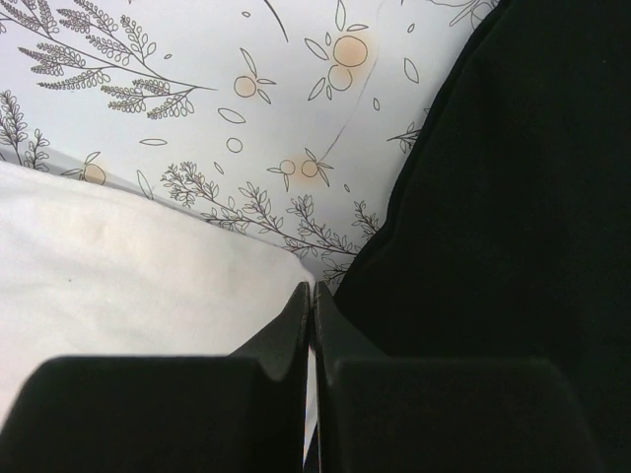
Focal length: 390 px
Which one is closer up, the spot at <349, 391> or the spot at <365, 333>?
spot at <349, 391>
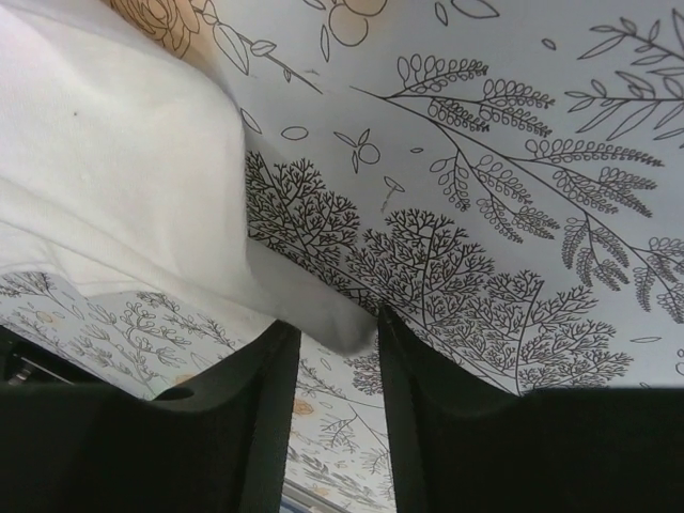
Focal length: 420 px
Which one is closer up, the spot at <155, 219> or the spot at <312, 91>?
spot at <312, 91>
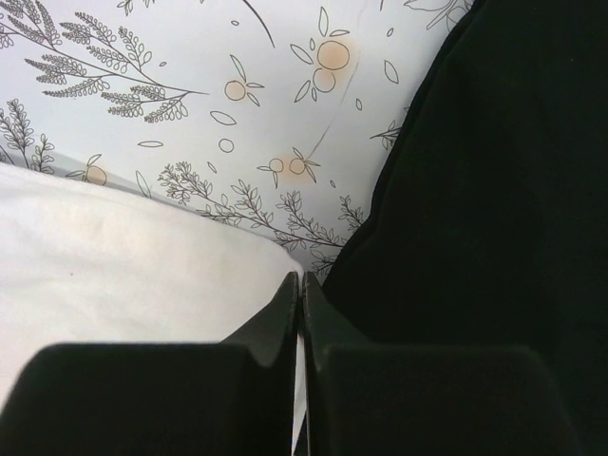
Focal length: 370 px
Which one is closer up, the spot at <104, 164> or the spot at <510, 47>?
spot at <510, 47>
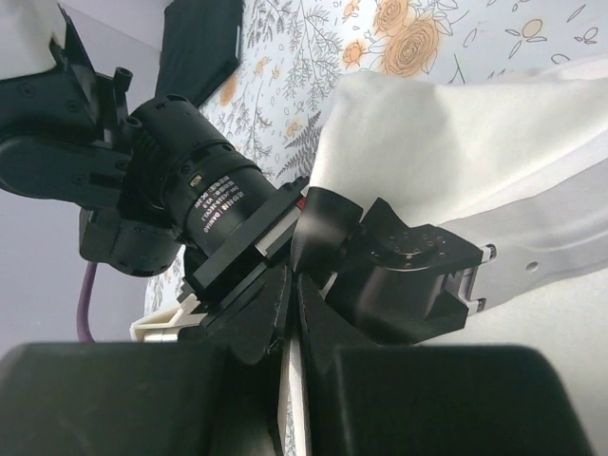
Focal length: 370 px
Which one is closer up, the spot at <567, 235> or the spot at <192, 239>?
spot at <567, 235>
